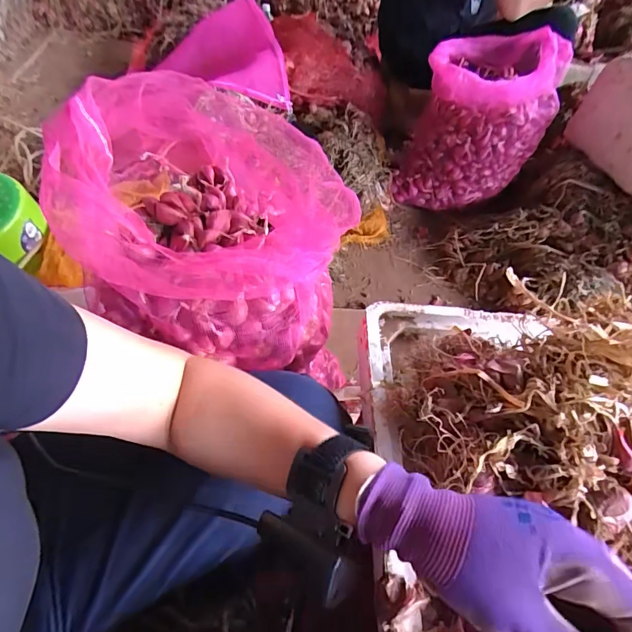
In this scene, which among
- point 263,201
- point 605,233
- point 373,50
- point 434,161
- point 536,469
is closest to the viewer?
point 536,469

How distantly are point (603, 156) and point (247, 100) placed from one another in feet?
3.31

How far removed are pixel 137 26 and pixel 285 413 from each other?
1.87m

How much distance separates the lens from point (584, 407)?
0.30 m

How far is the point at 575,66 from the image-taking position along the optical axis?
4.447 feet

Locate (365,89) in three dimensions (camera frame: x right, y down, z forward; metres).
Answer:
(0.156, -0.709, 1.286)

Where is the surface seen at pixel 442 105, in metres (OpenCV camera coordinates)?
(0.332, -0.554, 1.080)

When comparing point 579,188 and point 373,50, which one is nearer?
point 579,188

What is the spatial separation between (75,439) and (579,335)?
0.44m

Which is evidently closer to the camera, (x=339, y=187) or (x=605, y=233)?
(x=339, y=187)

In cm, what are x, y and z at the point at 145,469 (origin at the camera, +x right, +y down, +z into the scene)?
(-14.8, 13.3, 35.7)

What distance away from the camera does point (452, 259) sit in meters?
1.11

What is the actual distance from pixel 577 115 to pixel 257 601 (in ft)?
4.79

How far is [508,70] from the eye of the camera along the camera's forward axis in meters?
1.17

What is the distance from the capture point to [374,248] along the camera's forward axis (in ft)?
3.83

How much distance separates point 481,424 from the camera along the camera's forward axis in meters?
0.34

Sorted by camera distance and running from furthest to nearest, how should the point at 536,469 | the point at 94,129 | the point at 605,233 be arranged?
the point at 605,233 → the point at 94,129 → the point at 536,469

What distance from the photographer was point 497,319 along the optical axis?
486mm

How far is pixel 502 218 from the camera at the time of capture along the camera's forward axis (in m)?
1.10

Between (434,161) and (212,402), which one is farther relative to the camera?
(434,161)

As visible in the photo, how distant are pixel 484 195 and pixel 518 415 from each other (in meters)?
0.99

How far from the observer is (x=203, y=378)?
32.9 cm

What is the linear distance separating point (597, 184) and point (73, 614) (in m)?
1.34
